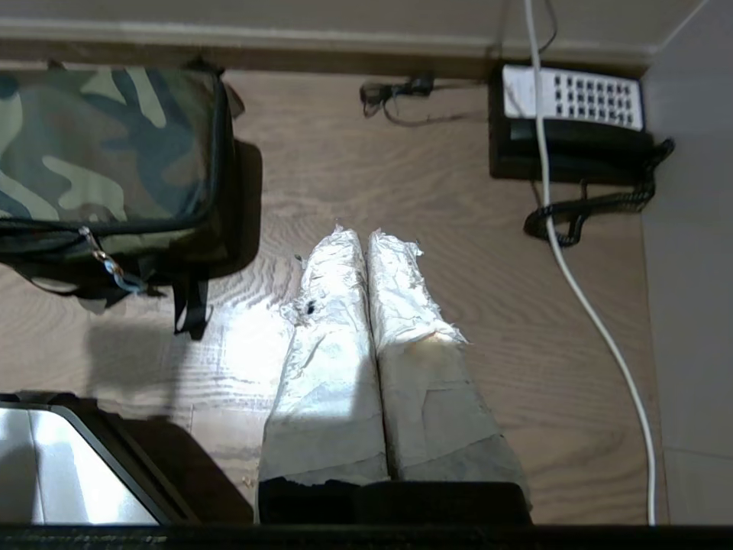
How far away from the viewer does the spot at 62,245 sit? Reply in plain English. The distance between the lens and the spot at 62,245 is 500 mm.
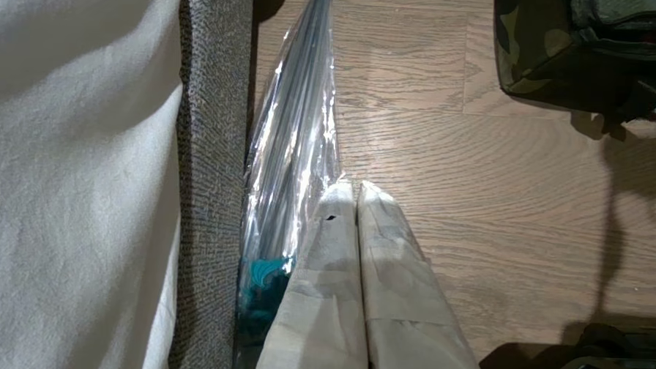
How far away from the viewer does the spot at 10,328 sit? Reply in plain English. The distance between the lens and the spot at 10,328 is 127 mm.
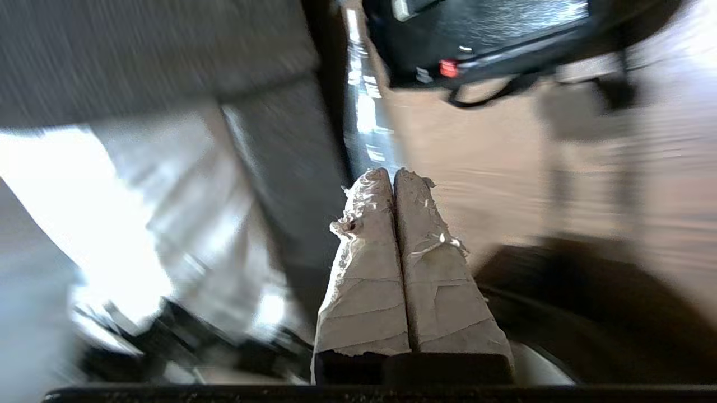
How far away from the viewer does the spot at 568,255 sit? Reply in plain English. The distance between the lens and the spot at 568,255 is 577 mm.
